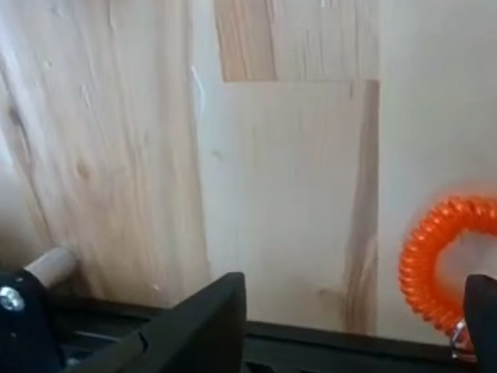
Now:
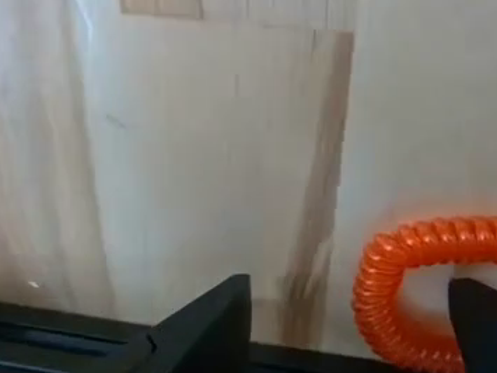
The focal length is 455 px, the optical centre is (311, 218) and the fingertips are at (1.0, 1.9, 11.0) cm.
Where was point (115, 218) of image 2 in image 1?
[216, 230]
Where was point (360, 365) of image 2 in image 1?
[413, 346]
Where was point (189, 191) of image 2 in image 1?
[268, 206]
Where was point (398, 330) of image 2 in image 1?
[439, 301]
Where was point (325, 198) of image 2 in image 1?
[369, 204]
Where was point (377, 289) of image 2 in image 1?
[417, 265]
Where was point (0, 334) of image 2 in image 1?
[131, 324]
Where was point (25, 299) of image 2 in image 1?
[149, 300]
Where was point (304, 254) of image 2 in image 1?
[356, 251]
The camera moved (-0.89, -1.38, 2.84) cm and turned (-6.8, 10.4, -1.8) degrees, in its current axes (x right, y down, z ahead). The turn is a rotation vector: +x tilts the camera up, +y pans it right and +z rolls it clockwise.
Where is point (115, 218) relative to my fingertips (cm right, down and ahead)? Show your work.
In image 1: (216, 230)
Lens distortion: small
Without the rotation = (216, 230) rotated by (6.8, -10.4, 1.8) degrees = (125, 170)
Parallax in y = 170 − 218 = -48 px
Pixels from centre = 170 − 218 = -48 px
Depth = (focal length × move down − pixels from centre × move ahead) ÷ parallax = (455 × (-1.38) − (-48) × 2.84) ÷ (-48) = (-627.9 − (-136.32)) ÷ (-48) = -491.58 ÷ (-48) = 10.2 cm
Right of the camera = (x − centre x) × depth ÷ focal length = (115 − 311) × 10.2 ÷ 455 = -4.4 cm
Down from the camera = (y − centre y) × depth ÷ focal length = (218 − 218) × 10.2 ÷ 455 = 0.0 cm
Offset = (right, down, depth) − fingertips = (-4.4, 0.0, 10.2) − (1.0, 1.9, 11.0) = (-5.4, -1.9, -0.8) cm
If I closed now, would that point be between the fingertips? no
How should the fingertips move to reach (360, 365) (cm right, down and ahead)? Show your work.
In image 1: (413, 346)
Lens distortion: small
Without the rotation = (413, 346) rotated by (6.8, -10.4, 1.8) degrees = (324, 289)
Parallax in y = 289 − 365 = -76 px
Pixels from centre = 289 − 218 = 71 px
Depth = (focal length × move down − pixels from centre × move ahead) ÷ parallax = (455 × (-1.38) − 71 × 2.84) ÷ (-76) = (-627.9 − 201.64) ÷ (-76) = -829.54 ÷ (-76) = 10.9 cm
Right of the camera = (x − centre x) × depth ÷ focal length = (360 − 311) × 10.9 ÷ 455 = 1.2 cm
Down from the camera = (y − centre y) × depth ÷ focal length = (365 − 218) × 10.9 ÷ 455 = 3.5 cm
Offset = (right, down, depth) − fingertips = (1.2, 3.5, 10.9) − (1.0, 1.9, 11.0) = (0.2, 1.6, -0.1) cm
If I closed now, would that point be between the fingertips? maybe
